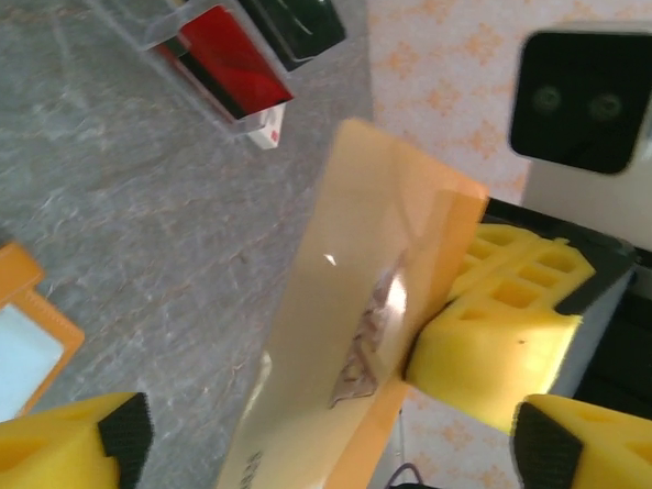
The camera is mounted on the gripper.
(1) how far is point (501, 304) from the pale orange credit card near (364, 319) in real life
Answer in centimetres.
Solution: 4.3 centimetres.
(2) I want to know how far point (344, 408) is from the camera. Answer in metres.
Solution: 0.087 metres.
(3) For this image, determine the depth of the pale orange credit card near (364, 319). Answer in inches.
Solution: 3.2 inches.
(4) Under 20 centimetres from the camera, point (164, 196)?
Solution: Nope.
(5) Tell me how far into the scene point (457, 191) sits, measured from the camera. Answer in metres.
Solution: 0.082 metres.
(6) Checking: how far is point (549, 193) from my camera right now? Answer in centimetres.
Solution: 15.9 centimetres.
